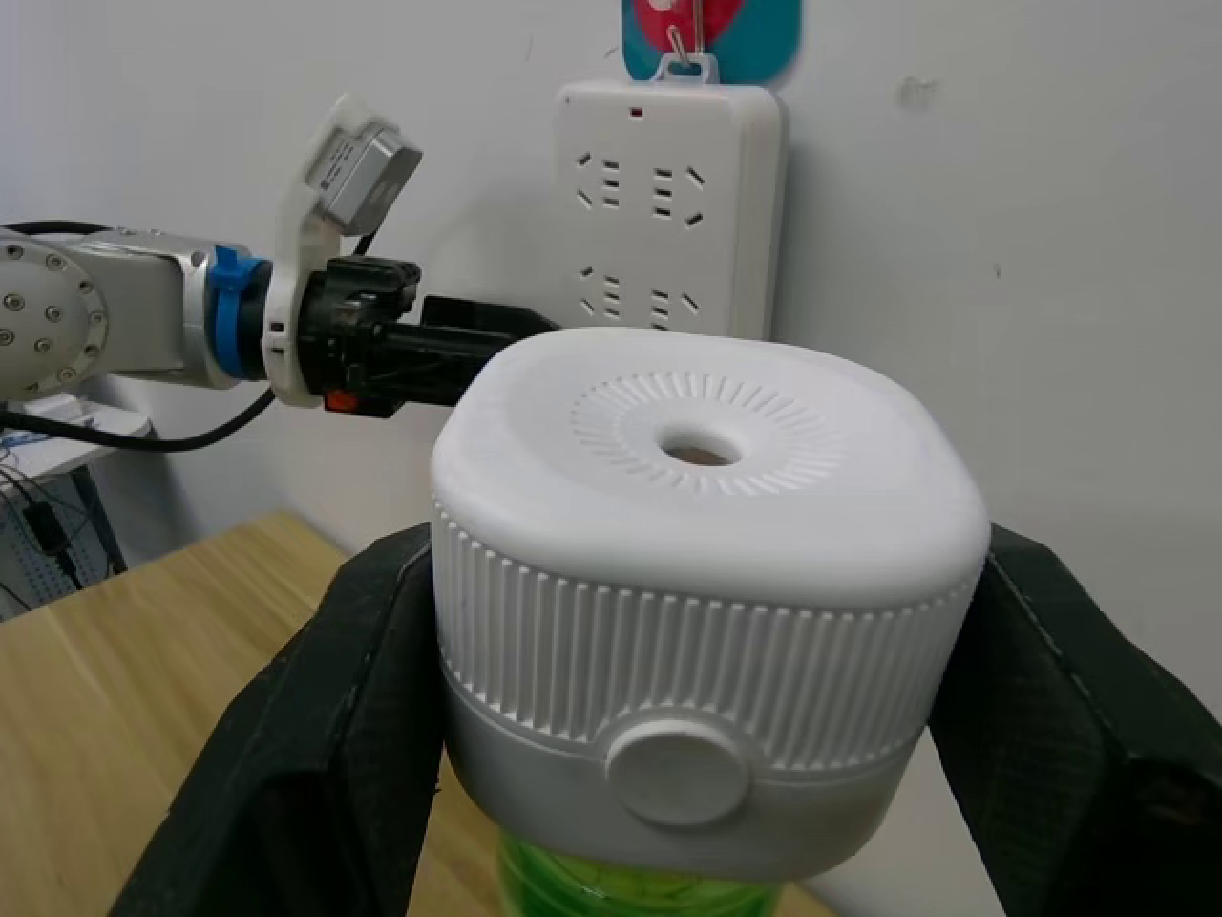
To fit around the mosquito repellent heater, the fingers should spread fifty millimetres.
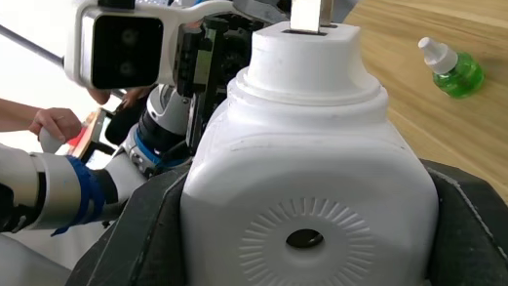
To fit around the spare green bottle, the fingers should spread thirty-eight millimetres.
